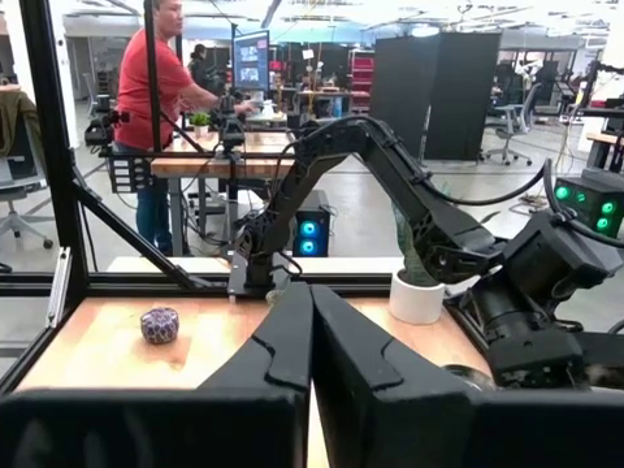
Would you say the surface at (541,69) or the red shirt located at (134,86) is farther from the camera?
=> Farther: the surface at (541,69)
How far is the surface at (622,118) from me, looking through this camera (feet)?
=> The surface at (622,118) sits about 11.4ft away.
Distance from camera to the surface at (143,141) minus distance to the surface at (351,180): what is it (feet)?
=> That's about -9.5ft.
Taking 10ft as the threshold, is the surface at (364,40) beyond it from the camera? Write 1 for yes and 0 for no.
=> 1
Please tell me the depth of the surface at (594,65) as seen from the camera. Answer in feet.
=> 12.3ft, roughly.
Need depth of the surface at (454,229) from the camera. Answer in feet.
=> Its depth is about 1.5ft.
